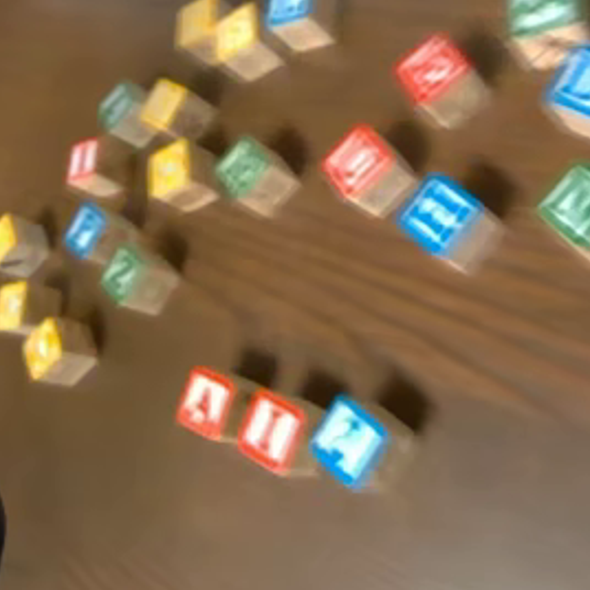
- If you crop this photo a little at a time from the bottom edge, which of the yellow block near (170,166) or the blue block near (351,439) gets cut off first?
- The blue block.
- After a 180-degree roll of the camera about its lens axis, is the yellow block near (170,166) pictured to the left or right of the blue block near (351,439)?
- Right.
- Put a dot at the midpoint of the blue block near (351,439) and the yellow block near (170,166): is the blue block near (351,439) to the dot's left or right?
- Right.
